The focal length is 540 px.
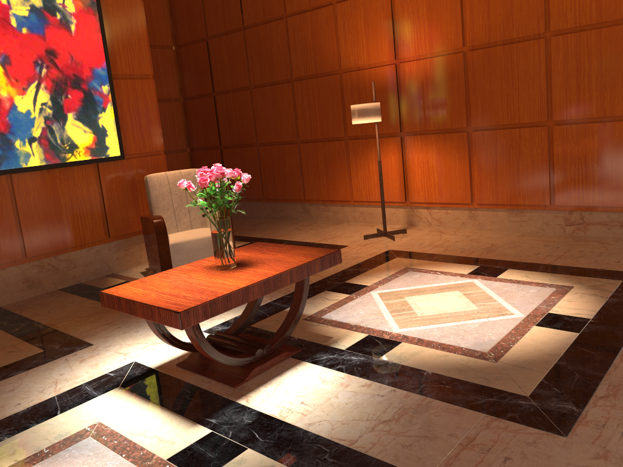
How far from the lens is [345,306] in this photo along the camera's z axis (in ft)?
12.5

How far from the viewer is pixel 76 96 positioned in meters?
5.03

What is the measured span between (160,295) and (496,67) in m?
4.07

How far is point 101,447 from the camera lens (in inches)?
92.4

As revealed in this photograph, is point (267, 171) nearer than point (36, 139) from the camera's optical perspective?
No

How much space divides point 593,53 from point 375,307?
3018 millimetres

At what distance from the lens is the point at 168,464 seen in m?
2.18

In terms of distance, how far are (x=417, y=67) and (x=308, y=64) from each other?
157 cm

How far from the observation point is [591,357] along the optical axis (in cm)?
270

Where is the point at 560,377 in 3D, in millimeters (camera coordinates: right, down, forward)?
(1176, 781, 2545)

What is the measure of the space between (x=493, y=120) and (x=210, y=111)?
14.5 feet

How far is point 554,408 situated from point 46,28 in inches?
193

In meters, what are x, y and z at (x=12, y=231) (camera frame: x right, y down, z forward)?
(-2.62, 0.17, 4.72)

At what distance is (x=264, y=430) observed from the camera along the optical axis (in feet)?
7.73

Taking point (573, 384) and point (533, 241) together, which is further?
point (533, 241)

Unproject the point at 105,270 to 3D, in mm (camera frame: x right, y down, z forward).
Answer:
(-2068, 586, 5413)

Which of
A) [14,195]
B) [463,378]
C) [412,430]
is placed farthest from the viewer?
[14,195]

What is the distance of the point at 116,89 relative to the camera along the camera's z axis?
540 cm

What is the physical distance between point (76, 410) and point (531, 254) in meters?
3.67

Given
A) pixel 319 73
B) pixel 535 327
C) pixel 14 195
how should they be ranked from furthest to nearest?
pixel 319 73 > pixel 14 195 > pixel 535 327

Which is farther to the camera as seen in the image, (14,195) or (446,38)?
(446,38)

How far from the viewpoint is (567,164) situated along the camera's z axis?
5.00 m

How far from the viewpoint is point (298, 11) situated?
6.75 m
